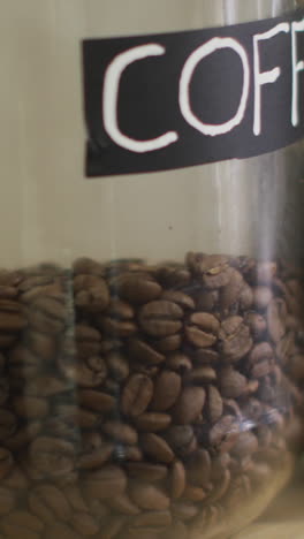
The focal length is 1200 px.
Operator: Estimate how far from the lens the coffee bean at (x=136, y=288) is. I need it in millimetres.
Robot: about 274 mm
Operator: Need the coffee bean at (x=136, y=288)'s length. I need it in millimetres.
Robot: about 11 mm
